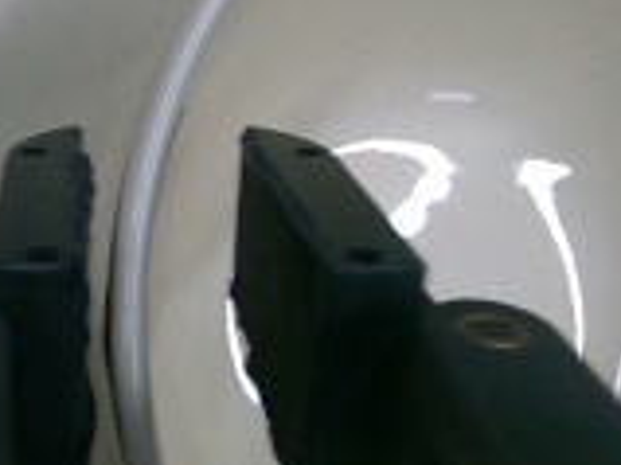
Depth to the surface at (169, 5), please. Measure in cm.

14.6 cm

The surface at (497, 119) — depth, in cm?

14.3 cm

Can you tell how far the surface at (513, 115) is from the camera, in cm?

14.2 cm

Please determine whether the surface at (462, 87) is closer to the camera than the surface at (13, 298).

nope

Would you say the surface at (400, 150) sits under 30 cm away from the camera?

yep

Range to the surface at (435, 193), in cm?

15.1 cm

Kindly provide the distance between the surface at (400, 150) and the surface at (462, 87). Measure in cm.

1.4 cm

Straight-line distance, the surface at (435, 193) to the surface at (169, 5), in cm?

5.5 cm

